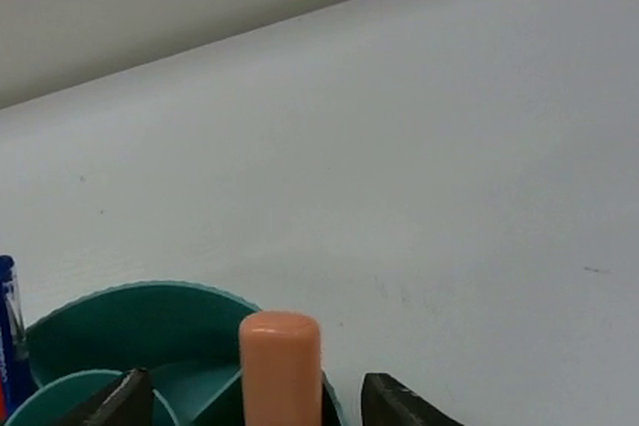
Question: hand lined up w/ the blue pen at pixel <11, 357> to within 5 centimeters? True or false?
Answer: False

